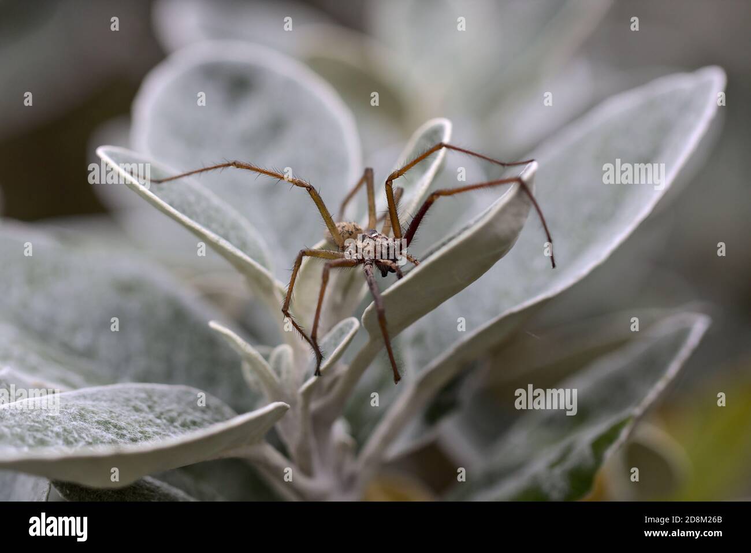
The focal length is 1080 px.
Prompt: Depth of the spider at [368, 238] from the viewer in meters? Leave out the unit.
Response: 0.145

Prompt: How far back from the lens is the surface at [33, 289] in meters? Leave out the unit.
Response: 0.132

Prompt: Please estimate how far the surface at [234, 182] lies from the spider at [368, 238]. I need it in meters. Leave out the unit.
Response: 0.020

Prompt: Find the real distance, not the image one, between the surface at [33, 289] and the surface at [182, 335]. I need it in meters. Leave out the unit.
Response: 0.019

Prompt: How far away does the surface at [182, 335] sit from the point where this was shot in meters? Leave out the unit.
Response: 0.135

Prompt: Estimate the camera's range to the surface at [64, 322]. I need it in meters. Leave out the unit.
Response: 0.132

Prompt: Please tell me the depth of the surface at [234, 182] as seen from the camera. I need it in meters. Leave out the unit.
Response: 0.146

